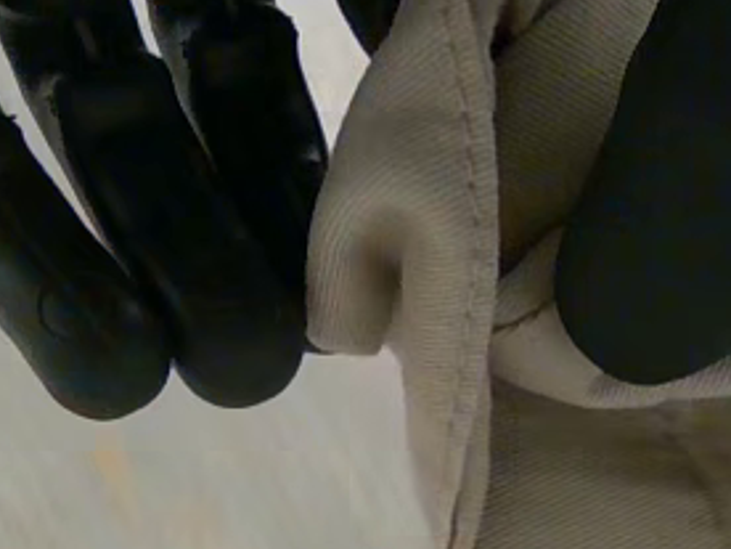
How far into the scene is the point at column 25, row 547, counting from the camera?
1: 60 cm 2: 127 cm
1
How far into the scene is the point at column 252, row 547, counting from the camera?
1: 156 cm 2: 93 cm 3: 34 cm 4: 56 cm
4
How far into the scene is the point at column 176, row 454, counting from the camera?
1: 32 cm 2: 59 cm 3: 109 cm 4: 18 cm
2
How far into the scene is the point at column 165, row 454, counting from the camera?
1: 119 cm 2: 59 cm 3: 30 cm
2
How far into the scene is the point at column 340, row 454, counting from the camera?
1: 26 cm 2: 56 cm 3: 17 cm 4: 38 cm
2
